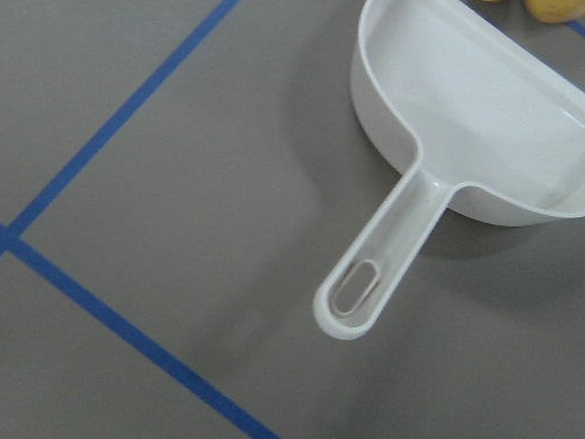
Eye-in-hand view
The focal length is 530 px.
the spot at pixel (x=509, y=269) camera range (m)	0.379
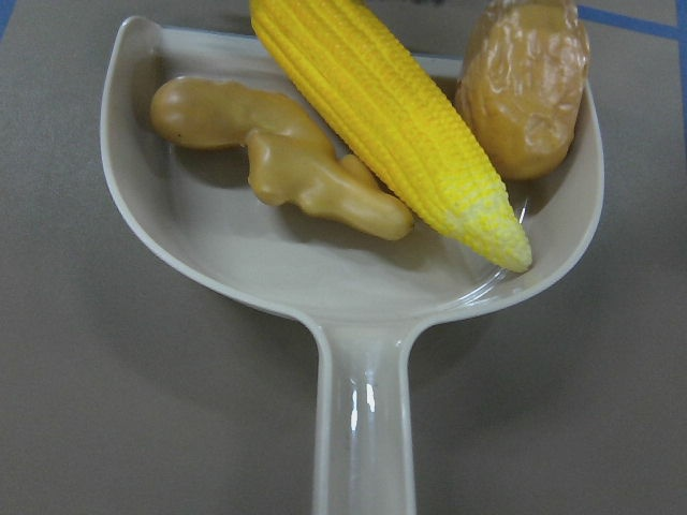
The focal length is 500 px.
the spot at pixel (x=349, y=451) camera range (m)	0.166
